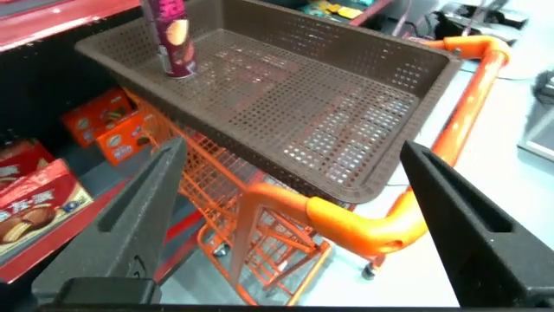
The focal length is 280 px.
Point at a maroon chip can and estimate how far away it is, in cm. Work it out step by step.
Pixel: (166, 16)
Edges: (156, 40), (189, 31)
Size in pixels = sqrt((189 - 156)^2 + (40 - 31)^2) = 34 px
Physical size ≈ 5.4 cm
Distance = focal length * physical size / size in pixels = 280 * 5.4 / 34 = 44.5 cm
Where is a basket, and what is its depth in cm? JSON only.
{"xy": [310, 94], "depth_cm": 48.7}
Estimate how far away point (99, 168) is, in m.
0.706
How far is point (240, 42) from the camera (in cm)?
59.6
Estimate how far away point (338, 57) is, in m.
0.529
